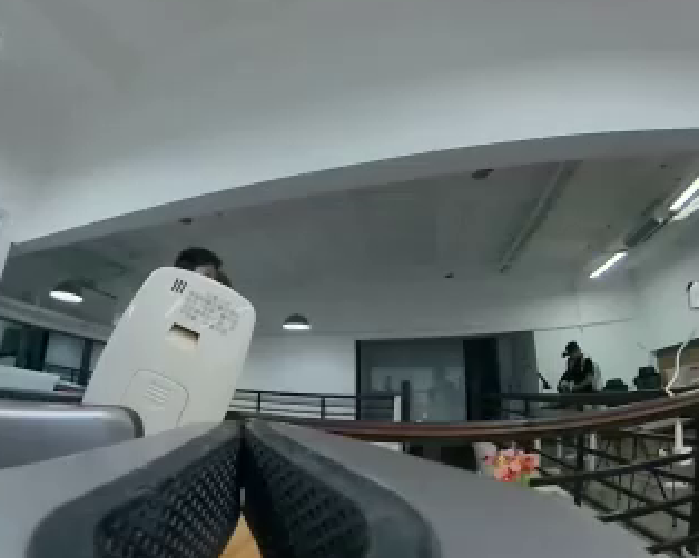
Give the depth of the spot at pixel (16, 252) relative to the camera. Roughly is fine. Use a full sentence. The camera sees the spot at pixel (16, 252) at a depth of 2.3 m.
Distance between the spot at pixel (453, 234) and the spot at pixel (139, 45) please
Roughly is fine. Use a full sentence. The distance separating the spot at pixel (453, 234) and the spot at pixel (139, 45) is roughly 4.8 m.
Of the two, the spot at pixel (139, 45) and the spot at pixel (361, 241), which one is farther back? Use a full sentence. Of the spot at pixel (139, 45) and the spot at pixel (361, 241), the camera is farther from the spot at pixel (361, 241).
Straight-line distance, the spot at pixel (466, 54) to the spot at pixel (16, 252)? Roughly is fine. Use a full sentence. A string stretched from the spot at pixel (466, 54) to the spot at pixel (16, 252) would measure 4.3 m.
